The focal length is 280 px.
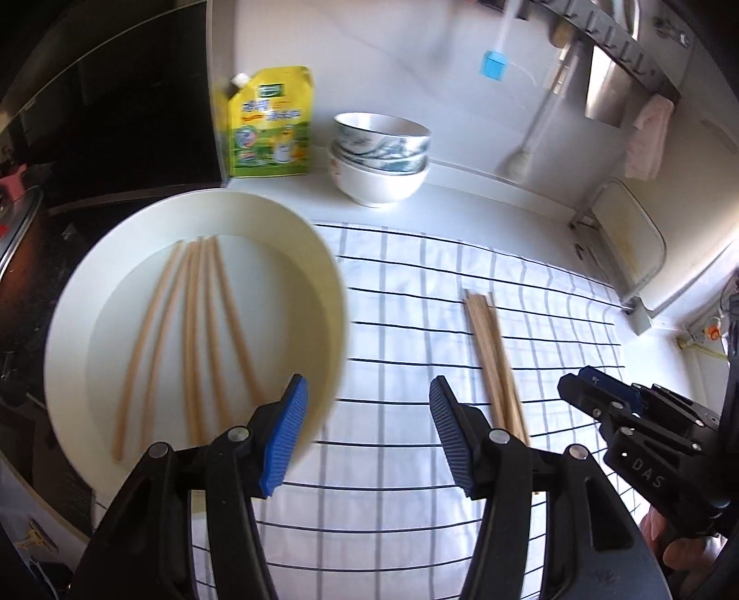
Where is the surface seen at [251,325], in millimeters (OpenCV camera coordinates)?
(-102, 14, 232)

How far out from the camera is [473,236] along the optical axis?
0.390 meters

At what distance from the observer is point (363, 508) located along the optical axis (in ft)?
0.619

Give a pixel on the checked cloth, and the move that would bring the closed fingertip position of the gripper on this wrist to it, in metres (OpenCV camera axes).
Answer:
(407, 333), offset (0.038, -0.011, 0.150)

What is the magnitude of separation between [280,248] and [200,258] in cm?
8.8

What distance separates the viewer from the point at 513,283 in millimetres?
336

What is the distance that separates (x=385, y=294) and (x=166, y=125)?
1.256 ft

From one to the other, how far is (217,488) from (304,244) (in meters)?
0.218

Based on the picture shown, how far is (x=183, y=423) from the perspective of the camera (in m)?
0.175

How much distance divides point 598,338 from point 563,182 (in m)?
0.299

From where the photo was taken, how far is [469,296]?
316 millimetres

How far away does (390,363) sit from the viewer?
26.1 centimetres

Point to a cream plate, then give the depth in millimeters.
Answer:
(314, 258), 241 millimeters

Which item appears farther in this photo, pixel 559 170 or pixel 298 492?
pixel 559 170

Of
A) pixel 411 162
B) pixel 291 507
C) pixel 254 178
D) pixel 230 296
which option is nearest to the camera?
pixel 291 507

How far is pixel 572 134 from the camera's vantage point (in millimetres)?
322

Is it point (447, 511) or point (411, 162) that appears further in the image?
point (411, 162)

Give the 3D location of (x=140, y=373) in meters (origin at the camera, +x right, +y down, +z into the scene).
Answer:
(-0.203, 0.056, 0.186)

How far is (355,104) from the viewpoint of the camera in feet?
1.091
